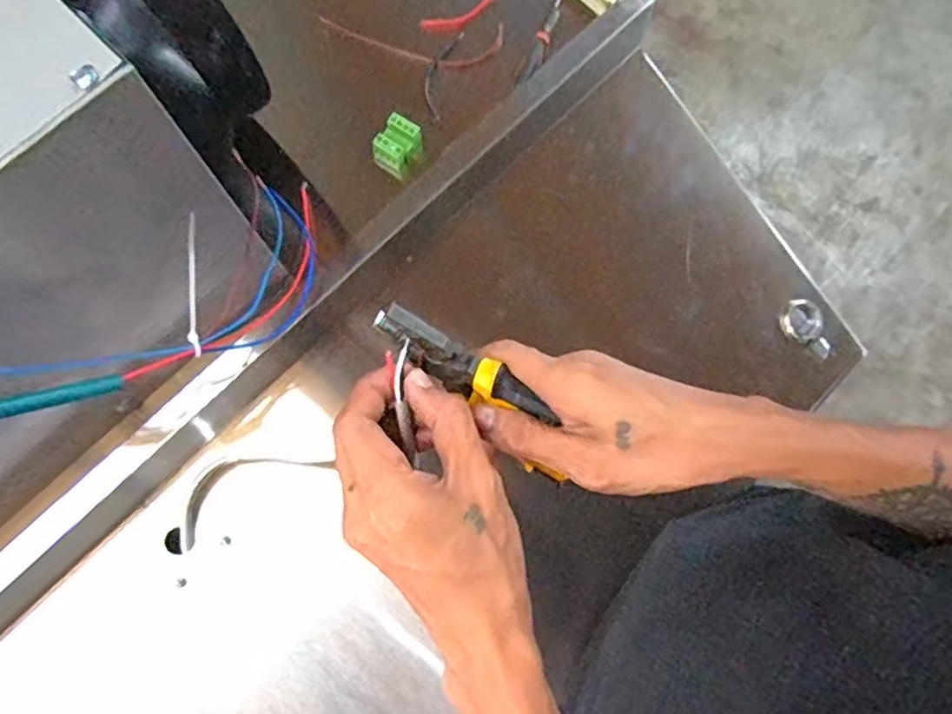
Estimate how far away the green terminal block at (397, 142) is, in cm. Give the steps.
Edges: (415, 123), (383, 170)
Physical span ≈ 4.1 cm
Span in pixels = √((415 − 383)² + (170 − 123)²) = 57 px
Focal length ≈ 670 px
Depth = focal length × physical span / span in pixels = 670 × 4.1 / 57 = 48.2 cm
